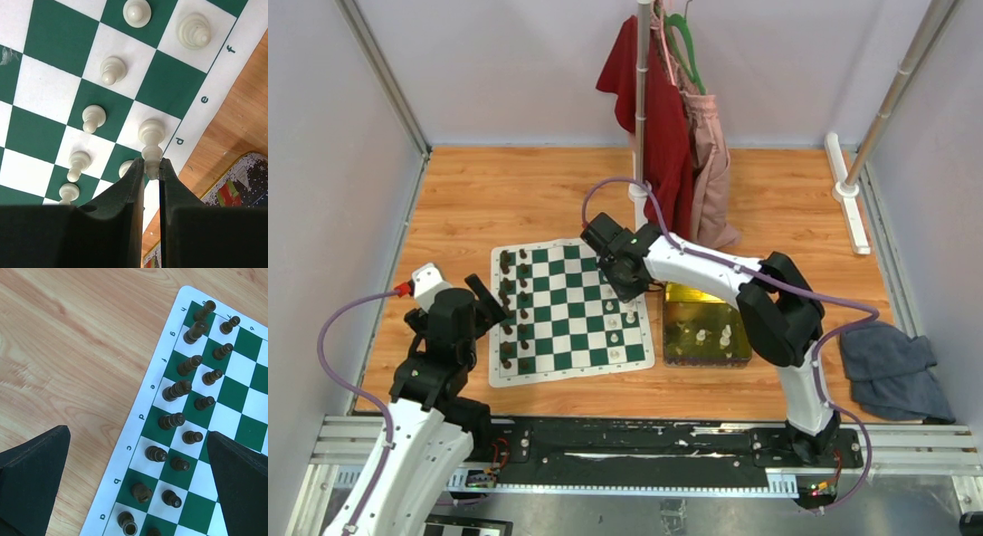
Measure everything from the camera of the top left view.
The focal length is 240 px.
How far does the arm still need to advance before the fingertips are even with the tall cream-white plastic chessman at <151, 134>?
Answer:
28mm
